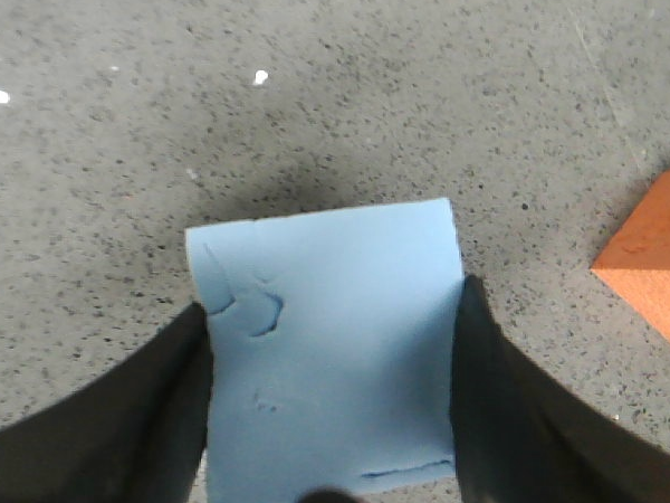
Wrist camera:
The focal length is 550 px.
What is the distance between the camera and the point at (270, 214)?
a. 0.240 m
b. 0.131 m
a
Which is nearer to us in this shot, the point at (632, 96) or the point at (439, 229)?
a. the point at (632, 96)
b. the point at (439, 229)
b
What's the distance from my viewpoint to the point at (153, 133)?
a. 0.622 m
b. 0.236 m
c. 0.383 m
b
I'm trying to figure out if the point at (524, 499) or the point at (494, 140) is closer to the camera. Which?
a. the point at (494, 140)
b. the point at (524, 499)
b
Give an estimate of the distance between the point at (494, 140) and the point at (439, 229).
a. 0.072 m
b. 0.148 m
b
